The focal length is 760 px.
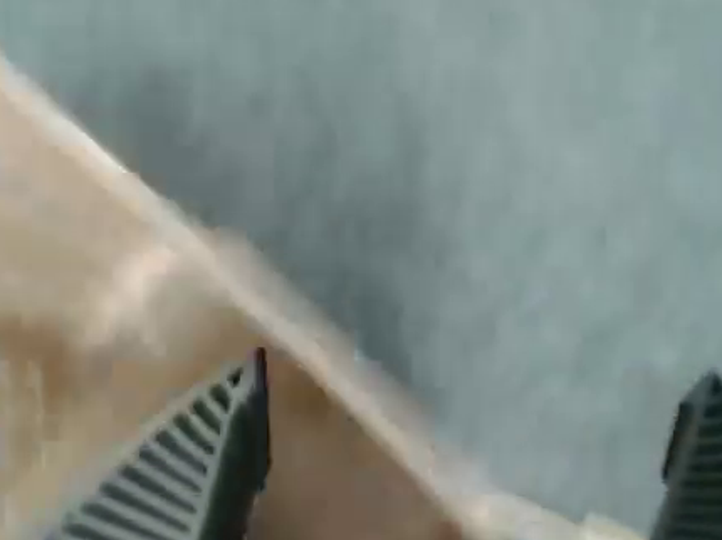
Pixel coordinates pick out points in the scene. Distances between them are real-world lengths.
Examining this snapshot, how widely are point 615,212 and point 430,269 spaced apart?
90 millimetres

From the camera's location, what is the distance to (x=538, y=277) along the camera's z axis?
1.025ft

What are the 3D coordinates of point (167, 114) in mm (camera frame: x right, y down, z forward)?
(-75, -60, 292)

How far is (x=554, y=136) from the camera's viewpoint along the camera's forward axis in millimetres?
331

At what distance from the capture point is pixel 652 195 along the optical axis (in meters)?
0.336

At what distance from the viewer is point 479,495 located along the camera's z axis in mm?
288

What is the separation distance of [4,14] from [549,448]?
10.56 inches

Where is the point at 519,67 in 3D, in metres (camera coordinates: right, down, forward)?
(0.069, -0.088, 0.335)

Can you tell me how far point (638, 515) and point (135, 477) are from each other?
0.255 meters

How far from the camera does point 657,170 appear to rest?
1.116 feet

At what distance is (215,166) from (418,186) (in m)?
0.082

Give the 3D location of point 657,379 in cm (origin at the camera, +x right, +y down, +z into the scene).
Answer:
(12.2, 4.5, 31.5)

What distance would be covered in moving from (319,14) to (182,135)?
0.260 feet

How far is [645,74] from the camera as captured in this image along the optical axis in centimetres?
35.0

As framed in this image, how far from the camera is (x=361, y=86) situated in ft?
1.032

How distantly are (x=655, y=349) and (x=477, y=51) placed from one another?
0.148m

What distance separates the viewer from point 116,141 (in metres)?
0.285

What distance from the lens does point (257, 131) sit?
29.9 centimetres
